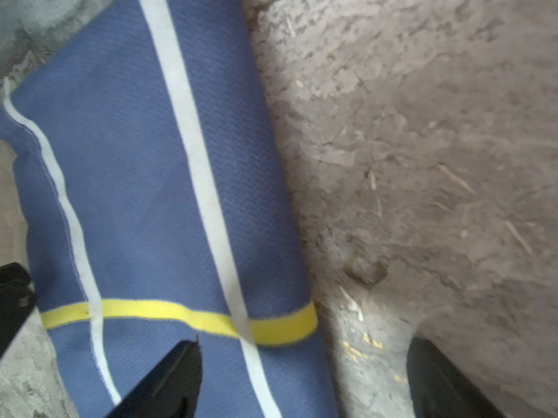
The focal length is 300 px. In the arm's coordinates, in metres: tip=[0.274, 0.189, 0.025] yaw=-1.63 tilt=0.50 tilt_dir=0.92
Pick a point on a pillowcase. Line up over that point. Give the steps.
Pillowcase: at (158, 183)
Going straight down, the gripper lands at: (326, 337)
Gap right in the picture: about -0.059 m
Gap up in the picture: about 0.050 m
Picture right, in the arm's axes = (cos(yaw), sin(yaw)) = (cos(-1.63), sin(-1.63)) = (-0.059, -0.998)
Picture up, in the arm's axes = (-sin(yaw), cos(yaw)) = (0.998, -0.059)
Move = gap right * picture right + gap up * picture up = -0.059 * (-0.059, -0.998) + 0.050 * (0.998, -0.059) = (0.053, 0.056) m
Goal = tip + move = (0.274, 0.189) + (0.053, 0.056) = (0.327, 0.245) m
Distance to move = sqrt(0.053^2 + 0.056^2) = 0.077 m
Already lined up (within 0.02 m)? 0.077 >= 0.02, so no
